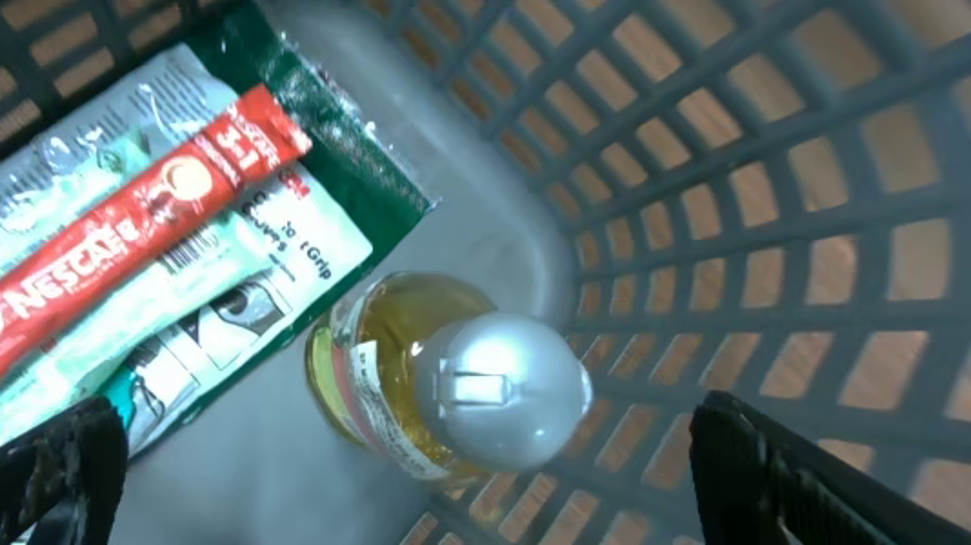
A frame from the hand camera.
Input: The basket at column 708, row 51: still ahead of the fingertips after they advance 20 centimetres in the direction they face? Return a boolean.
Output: false
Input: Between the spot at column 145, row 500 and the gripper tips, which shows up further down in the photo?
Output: In the photo, the spot at column 145, row 500 appears further down.
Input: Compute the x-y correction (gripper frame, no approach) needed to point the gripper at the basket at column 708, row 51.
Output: Go 10 centimetres to the right and 4 centimetres up.
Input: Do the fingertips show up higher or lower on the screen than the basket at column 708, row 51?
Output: The fingertips are lower in the shot.
